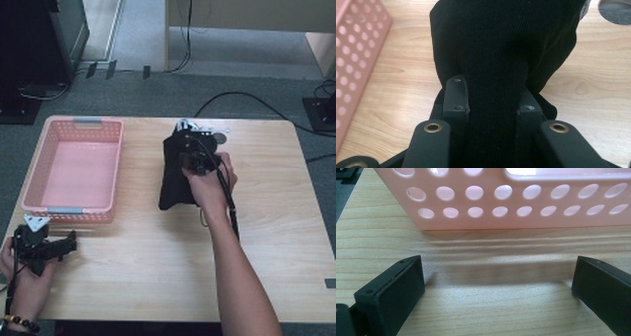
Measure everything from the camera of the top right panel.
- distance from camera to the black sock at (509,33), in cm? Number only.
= 8.0
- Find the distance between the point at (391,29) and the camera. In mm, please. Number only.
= 299
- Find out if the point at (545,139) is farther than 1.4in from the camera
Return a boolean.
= true
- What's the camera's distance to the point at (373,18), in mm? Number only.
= 265
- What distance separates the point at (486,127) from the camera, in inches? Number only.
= 3.0
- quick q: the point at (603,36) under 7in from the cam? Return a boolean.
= false
